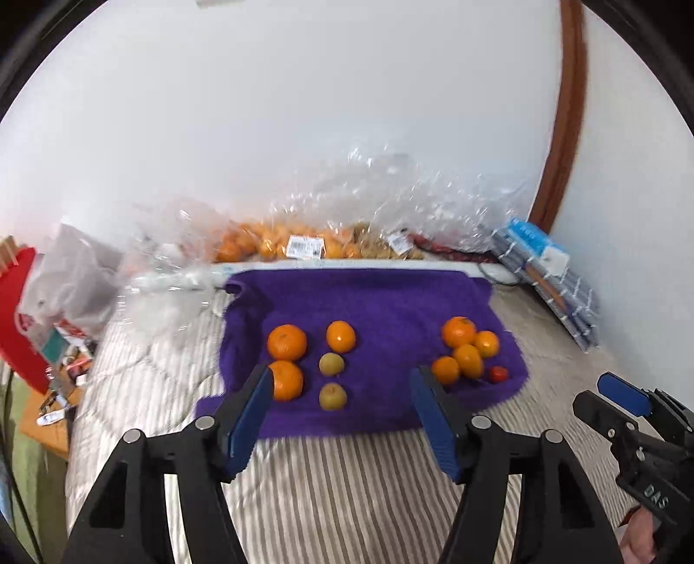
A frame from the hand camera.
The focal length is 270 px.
Say the depth of pixel 431,235. I need it in centimeters. 42.7 cm
The purple towel seen at 382,300 is how far from the camera? I need it in centimeters. 37.1 cm
Seen from the camera, which is farther off, the small red fruit seen at 498,373 or pixel 432,101? Pixel 432,101
depth of pixel 181,283
I need it in centimeters. 31.3 cm
Checking: how far is pixel 123,295 from my camera right now? I need it in centimeters. 33.0 cm
